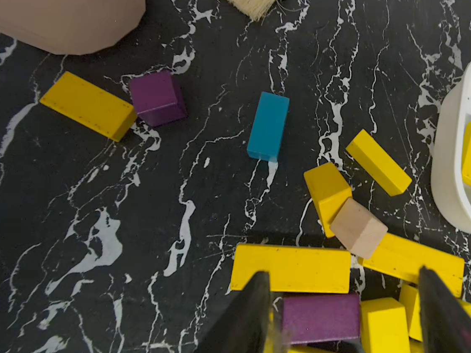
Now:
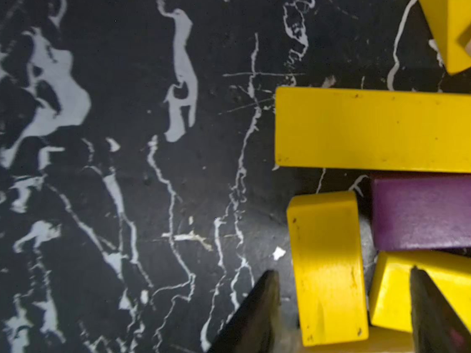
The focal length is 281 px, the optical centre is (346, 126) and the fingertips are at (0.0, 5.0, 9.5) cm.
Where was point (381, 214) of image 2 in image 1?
[287, 321]
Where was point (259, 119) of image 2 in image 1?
[222, 262]
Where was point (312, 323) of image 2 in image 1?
out of view
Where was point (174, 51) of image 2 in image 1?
[182, 222]
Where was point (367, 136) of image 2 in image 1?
[281, 272]
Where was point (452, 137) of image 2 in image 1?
[324, 272]
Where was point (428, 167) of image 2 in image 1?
[312, 290]
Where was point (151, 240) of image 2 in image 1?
[132, 349]
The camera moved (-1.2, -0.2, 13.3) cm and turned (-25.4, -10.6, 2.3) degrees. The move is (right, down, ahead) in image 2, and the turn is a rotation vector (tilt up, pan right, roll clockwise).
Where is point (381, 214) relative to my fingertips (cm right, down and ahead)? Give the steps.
Match in image 1: (287, 321)
Lens distortion: small, but non-square pixels can throw off triangulation
Estimated depth: about 11.4 cm
Right of the camera: about 1.4 cm
Down from the camera: about 3.4 cm
From the fingertips = (right, down, depth) - fingertips = (1.4, 3.4, 11.4) - (0.0, 5.0, 9.5) = (1.4, -1.6, 1.9) cm
If I closed now, would that point be between the fingertips? no
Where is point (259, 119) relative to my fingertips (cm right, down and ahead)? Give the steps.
Match in image 1: (222, 262)
Lens distortion: small
Without the rotation = (222, 262) rotated by (25.4, 10.6, -2.3) degrees = (292, 127)
Disparity in x = 292 - 259 = 33 px
Pixels from centre = 292 - 346 = -54 px
Depth = (focal length * move right - pixels from centre * move ahead) / disparity = (281 * (-1.2) - (-54) * 13.3) / 33 = (-337.2 - (-718.2)) / 33 = 381 / 33 = 11.5 cm
Right of the camera = (x - centre x) * depth / focal length = (259 - 346) * 11.5 / 281 = -3.6 cm
Down from the camera = (y - centre y) * depth / focal length = (119 - 126) * 11.5 / 281 = -0.3 cm
From the fingertips = (right, down, depth) - fingertips = (-3.6, -0.3, 11.5) - (0.0, 5.0, 9.5) = (-3.6, -5.3, 2.0) cm
If I closed now, would that point be between the fingertips? no
